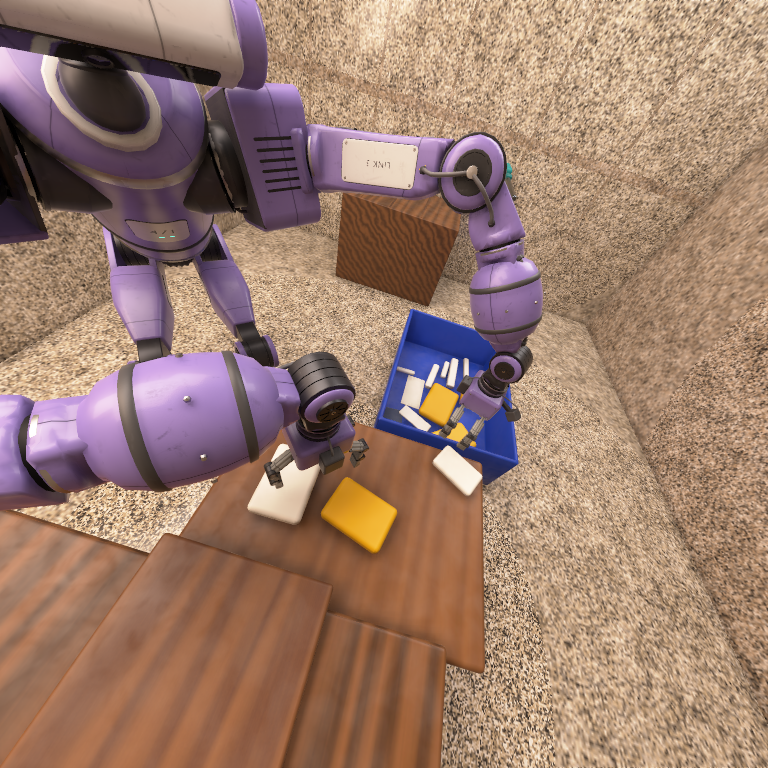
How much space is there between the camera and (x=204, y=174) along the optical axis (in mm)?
419

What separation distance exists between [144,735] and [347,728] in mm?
233

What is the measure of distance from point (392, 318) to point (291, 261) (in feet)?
2.687

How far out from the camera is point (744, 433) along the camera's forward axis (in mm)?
1072

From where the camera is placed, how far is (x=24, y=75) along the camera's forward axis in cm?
28.8

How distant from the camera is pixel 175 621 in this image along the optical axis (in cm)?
36.5

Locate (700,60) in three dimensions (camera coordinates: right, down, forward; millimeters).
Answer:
(1422, -1454, 1218)

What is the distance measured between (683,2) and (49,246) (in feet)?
8.966

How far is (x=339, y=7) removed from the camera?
1.339 meters

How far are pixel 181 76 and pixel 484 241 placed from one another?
0.434m

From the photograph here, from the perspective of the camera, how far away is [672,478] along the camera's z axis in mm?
1262

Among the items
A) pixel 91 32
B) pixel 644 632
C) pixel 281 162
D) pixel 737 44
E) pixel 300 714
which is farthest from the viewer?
pixel 737 44

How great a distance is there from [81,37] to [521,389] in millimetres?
1697

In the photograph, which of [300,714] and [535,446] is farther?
[535,446]

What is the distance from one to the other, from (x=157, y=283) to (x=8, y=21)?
1.740 feet

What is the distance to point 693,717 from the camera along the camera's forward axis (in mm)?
790

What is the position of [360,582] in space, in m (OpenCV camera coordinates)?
(-0.041, 0.349, 0.477)

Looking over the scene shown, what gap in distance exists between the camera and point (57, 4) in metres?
0.227

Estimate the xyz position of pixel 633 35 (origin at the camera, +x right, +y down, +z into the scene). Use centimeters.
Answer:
(111.5, -155.7, 121.1)

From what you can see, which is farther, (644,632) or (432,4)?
(432,4)

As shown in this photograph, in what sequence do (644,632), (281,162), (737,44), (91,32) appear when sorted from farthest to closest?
1. (737,44)
2. (644,632)
3. (281,162)
4. (91,32)

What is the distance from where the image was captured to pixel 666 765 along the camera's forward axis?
0.716 metres

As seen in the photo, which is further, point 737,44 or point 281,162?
point 737,44
